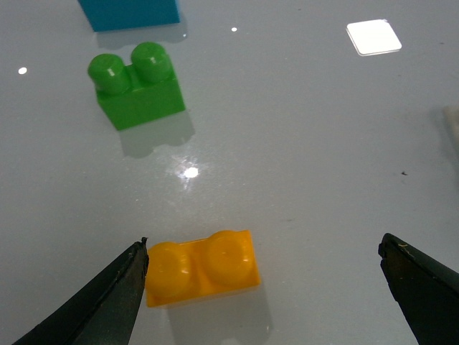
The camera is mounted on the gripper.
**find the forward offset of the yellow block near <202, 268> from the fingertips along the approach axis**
About 2.7 cm along the axis.

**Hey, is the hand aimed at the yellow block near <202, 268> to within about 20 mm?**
Nope.

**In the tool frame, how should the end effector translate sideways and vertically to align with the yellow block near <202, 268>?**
Go 2.3 cm left and 4.5 cm down.

